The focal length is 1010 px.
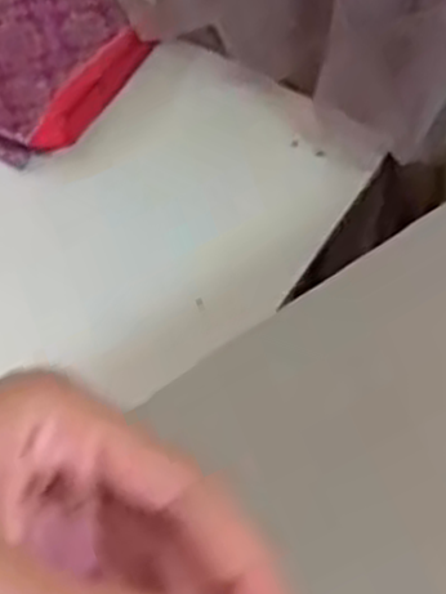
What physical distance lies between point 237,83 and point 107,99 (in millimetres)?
118

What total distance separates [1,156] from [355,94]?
313 millimetres

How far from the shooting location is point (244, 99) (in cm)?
93.6

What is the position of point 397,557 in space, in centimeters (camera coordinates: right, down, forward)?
(9.3, 13.9, 53.4)

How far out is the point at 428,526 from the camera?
0.54 m

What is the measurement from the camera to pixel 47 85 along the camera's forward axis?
0.94 m

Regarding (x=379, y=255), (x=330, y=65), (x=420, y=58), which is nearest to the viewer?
(x=379, y=255)

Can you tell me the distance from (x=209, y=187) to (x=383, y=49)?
0.630 ft

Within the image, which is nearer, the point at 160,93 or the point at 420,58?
the point at 420,58

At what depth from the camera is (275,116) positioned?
0.93 metres

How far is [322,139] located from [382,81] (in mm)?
96

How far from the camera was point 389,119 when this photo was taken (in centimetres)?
89.0

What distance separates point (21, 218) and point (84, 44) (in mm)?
180

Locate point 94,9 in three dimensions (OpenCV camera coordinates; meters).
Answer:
(-0.122, -0.269, 0.988)

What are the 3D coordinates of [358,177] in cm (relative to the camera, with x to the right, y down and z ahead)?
(12.1, -10.6, 93.8)

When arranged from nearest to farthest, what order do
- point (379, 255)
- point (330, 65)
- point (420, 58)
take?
point (379, 255) → point (420, 58) → point (330, 65)

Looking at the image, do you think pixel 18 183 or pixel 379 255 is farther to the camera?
pixel 18 183

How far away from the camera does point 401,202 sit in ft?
3.06

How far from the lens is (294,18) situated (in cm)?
88.7

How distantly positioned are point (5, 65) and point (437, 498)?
24.65 inches

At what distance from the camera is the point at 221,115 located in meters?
0.93

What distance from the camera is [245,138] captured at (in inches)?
36.38
